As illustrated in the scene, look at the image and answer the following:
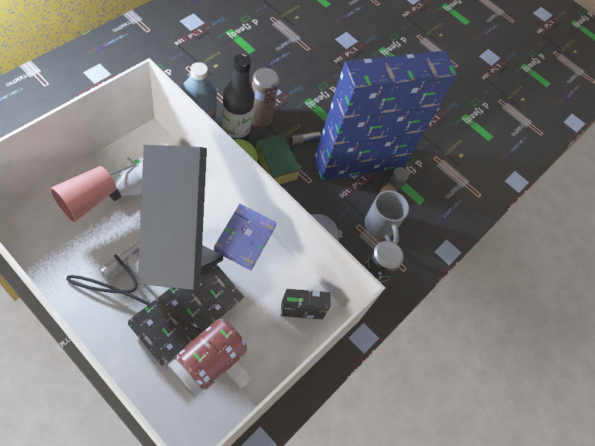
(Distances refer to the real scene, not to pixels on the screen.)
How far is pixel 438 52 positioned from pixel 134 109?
58.8 cm

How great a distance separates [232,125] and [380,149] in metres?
0.30

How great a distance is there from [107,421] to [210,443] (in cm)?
98.2

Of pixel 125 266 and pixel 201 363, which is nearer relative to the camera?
pixel 201 363

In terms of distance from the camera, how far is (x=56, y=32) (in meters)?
1.21

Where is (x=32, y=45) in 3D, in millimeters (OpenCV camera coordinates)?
(-557, -373, 1186)

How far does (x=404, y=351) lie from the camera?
199.9 cm

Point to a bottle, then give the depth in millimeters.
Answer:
(238, 100), 1055 millimeters

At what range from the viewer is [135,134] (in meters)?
1.16

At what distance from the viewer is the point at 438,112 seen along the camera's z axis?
52.06 inches

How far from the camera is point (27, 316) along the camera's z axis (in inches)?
72.98

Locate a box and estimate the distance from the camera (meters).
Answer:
(245,236), 0.949 meters

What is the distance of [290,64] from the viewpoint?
4.334 ft

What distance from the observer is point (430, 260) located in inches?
44.61

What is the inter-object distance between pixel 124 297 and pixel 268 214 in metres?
0.30

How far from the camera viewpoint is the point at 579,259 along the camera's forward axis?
7.544 ft

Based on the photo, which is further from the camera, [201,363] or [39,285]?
[39,285]

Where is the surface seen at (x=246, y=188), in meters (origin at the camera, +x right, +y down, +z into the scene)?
(-0.095, -0.065, 1.056)

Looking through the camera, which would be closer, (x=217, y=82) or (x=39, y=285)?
(x=39, y=285)
